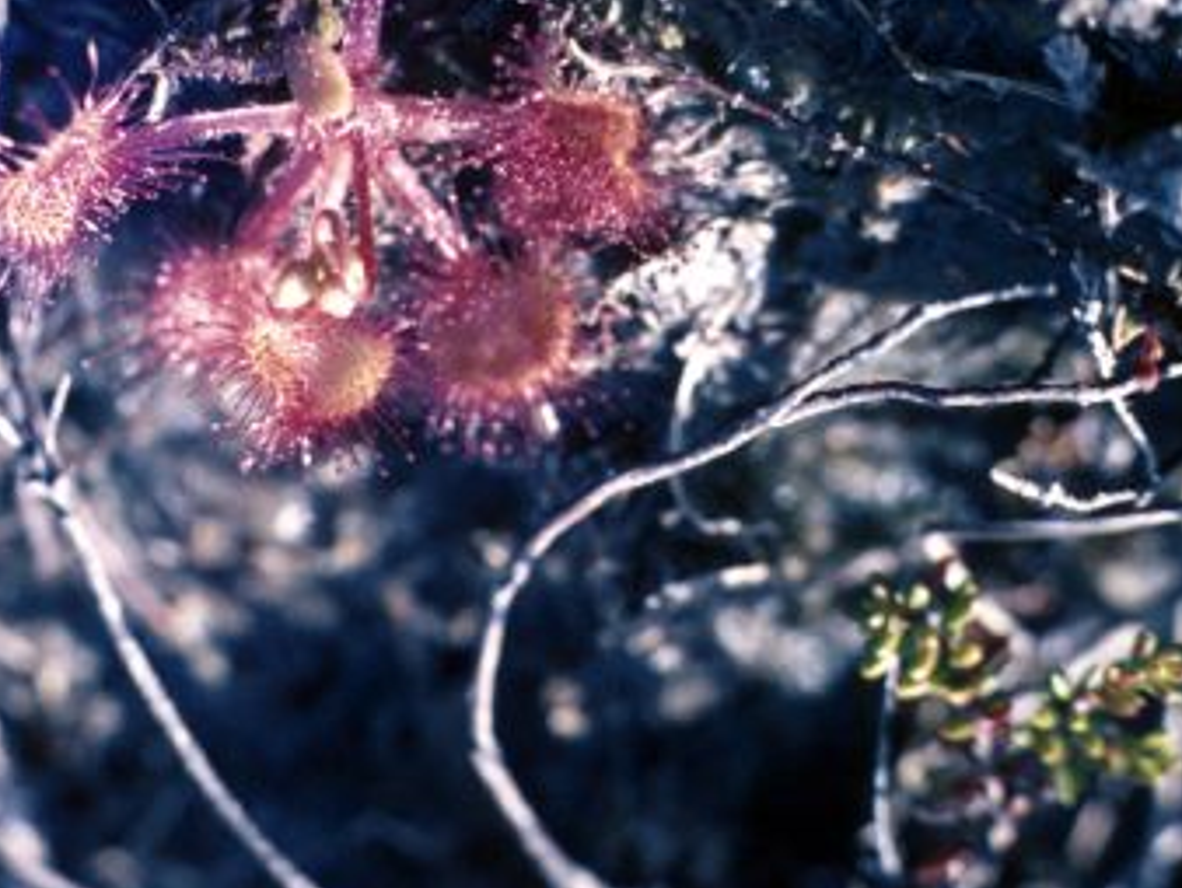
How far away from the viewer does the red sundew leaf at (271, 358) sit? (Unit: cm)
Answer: 11.5 cm
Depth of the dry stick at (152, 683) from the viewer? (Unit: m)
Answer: 0.127 m
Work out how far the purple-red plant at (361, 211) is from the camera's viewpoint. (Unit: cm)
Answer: 11.1 cm
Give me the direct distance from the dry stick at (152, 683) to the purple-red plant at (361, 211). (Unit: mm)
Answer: 33 mm
